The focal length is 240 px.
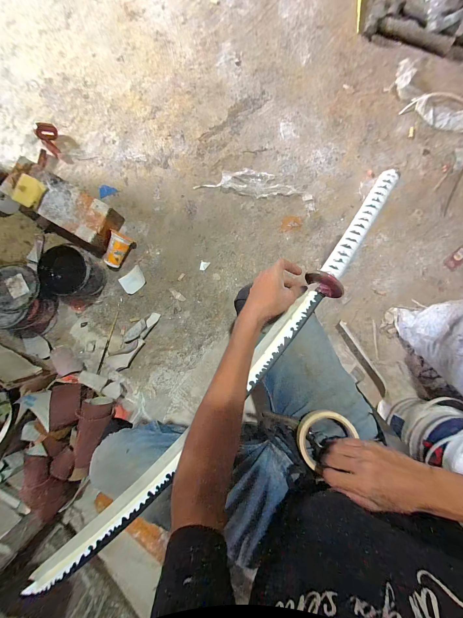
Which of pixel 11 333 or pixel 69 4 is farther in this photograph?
pixel 69 4

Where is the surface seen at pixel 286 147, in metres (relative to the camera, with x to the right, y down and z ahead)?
(0.175, -0.510, 0.759)

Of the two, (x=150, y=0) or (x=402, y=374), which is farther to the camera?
(x=150, y=0)

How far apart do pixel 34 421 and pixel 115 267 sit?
0.450 metres

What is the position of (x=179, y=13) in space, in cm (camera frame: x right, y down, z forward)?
(-17.3, -98.4, 80.0)

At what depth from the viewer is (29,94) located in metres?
0.795

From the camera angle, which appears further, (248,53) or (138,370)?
(248,53)

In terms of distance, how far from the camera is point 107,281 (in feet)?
2.391

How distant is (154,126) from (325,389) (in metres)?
0.900

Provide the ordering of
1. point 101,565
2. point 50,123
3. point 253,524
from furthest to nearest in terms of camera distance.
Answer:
1. point 50,123
2. point 101,565
3. point 253,524

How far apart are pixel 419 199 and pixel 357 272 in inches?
12.28

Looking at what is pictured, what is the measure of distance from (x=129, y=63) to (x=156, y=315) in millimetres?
836

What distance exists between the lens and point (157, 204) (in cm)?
74.9

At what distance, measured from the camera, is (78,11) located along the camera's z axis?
2.658ft

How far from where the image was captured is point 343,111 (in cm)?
76.9

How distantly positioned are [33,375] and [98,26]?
3.716 feet

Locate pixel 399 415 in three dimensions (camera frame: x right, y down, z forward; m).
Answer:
(0.465, 0.295, 0.665)

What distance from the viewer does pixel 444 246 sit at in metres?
0.757

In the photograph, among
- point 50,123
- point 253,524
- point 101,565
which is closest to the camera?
point 253,524

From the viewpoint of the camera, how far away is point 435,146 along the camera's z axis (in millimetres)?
763

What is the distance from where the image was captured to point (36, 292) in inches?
24.18

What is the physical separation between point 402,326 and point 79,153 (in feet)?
3.722

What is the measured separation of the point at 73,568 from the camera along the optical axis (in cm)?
37.0
